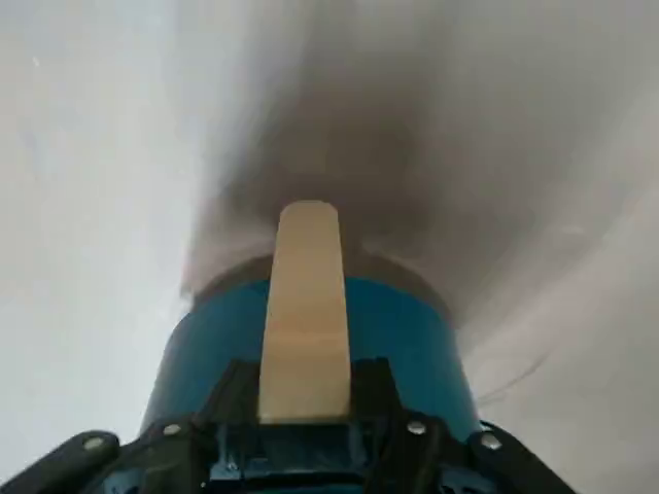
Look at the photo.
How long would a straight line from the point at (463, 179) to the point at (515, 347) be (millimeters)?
185 millimeters
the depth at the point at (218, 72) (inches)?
7.4 inches
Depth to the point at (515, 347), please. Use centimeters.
34.2 centimeters
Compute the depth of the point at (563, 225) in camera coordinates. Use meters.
0.256 meters
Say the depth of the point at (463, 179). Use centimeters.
23.2 centimeters
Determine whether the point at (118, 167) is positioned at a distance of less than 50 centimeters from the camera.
yes
